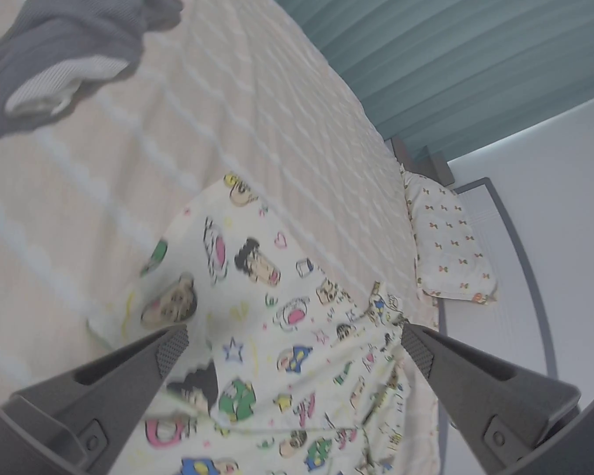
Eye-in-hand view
| the spot at pixel (226, 366) z distance from camera | 197 mm |
| the spot at pixel (394, 371) z distance from camera | 408 mm |
| the spot at pixel (415, 83) z distance from camera | 1053 mm |
| the spot at pixel (488, 232) z distance from camera | 929 mm |
| the spot at pixel (229, 57) z distance from camera | 338 mm |
| the spot at pixel (272, 105) z distance from camera | 398 mm |
